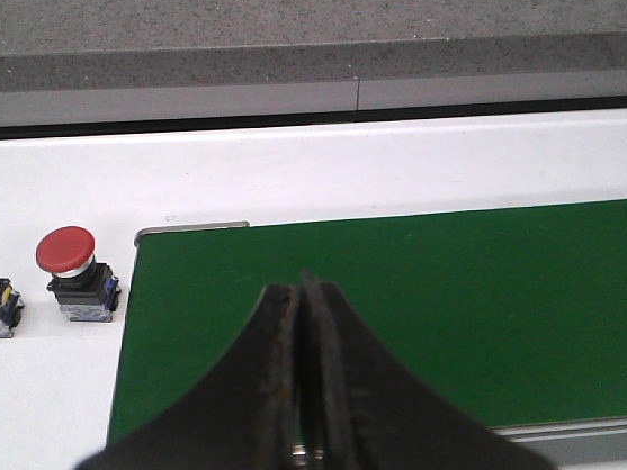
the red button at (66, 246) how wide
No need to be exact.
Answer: 38 mm.
